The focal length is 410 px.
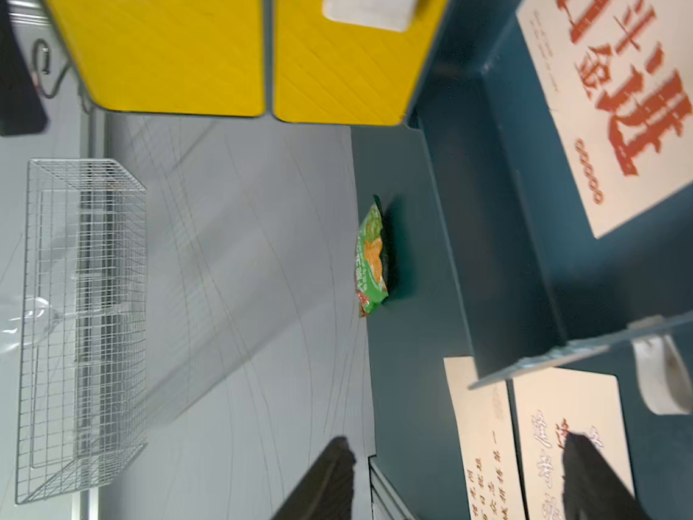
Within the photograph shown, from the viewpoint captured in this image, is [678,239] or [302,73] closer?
[678,239]

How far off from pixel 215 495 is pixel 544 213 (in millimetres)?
711

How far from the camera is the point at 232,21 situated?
0.18 m

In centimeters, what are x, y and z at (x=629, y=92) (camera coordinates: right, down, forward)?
(12.5, -6.9, 15.4)

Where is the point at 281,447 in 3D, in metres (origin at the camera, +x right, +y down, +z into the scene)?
(-0.097, 0.291, 0.762)

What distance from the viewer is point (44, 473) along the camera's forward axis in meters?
0.70

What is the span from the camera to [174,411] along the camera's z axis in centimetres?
74.7

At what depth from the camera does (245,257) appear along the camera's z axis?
0.77 m

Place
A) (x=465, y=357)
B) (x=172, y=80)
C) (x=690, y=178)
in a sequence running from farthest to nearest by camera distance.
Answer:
1. (x=465, y=357)
2. (x=172, y=80)
3. (x=690, y=178)

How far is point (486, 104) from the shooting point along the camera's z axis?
0.25 meters

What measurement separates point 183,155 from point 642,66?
0.73 meters

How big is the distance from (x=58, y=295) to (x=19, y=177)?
0.541ft

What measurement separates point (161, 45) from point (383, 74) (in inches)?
3.69

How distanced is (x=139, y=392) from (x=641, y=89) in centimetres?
77.1

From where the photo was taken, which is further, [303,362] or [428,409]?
[303,362]

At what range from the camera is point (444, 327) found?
1.229 ft

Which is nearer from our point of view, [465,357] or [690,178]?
[690,178]

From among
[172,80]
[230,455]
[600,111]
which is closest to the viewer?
[600,111]

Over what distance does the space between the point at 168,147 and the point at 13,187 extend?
194mm

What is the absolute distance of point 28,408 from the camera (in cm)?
69.4

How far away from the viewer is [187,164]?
0.77 metres

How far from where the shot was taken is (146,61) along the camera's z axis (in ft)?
0.63

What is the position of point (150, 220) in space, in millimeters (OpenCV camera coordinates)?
(-300, -63, 756)
